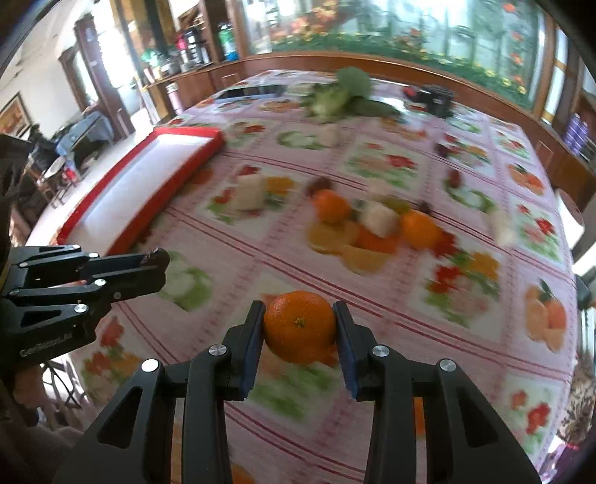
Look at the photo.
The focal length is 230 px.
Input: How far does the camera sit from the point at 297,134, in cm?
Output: Maybe 32.0 cm.
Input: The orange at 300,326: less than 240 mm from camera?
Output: yep
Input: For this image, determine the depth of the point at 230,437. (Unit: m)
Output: Close to 0.119 m.
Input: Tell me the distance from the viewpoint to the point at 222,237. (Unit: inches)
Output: 8.8 in.
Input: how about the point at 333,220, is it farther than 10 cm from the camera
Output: yep
